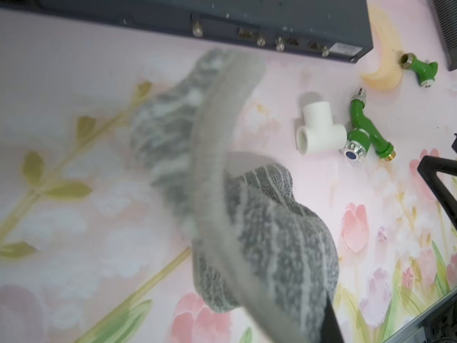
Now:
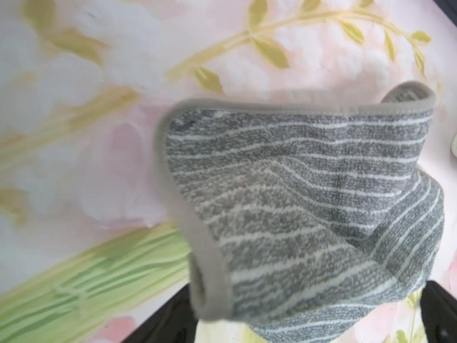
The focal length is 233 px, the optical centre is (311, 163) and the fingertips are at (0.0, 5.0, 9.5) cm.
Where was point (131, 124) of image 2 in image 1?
out of view
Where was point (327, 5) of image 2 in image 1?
[105, 117]
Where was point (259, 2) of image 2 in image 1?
[31, 160]
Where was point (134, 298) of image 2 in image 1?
out of view
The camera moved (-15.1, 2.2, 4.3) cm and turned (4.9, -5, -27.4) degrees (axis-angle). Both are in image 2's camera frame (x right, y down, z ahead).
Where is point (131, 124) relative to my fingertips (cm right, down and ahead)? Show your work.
In image 1: out of view, so can't triangulate
Depth by eye: about 13.8 cm
Right of the camera = (x - centre x) * depth / focal length = (131 - 311) * 13.8 / 233 = -10.7 cm
Down from the camera = (y - centre y) * depth / focal length = (124 - 163) * 13.8 / 233 = -2.3 cm
From the fingertips = (right, down, depth) - fingertips = (-10.7, -2.3, 13.8) - (0.0, 5.0, 9.5) = (-10.7, -7.3, 4.3) cm
Between the fingers? no
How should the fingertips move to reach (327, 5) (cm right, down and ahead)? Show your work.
In image 1: (105, 117)
Lens distortion: small
With the camera's turn undone = (105, 117) rotated by (-4.9, 5, 27.4) degrees = (178, 62)
Disparity in x = 178 - 327 = -149 px
Pixels from centre = 178 - 311 = -133 px
Depth = (focal length * move right - pixels from centre * move ahead) / disparity = (233 * (-15.1) - (-133) * 4.3) / (-149) = (-3518.3 - (-571.9)) / (-149) = -2946.4 / (-149) = 19.8 cm
Right of the camera: about 1.4 cm
Down from the camera: about -12.5 cm
From the fingertips = (right, down, depth) - fingertips = (1.4, -12.5, 19.8) - (0.0, 5.0, 9.5) = (1.4, -17.5, 10.3) cm
Between the fingers? no
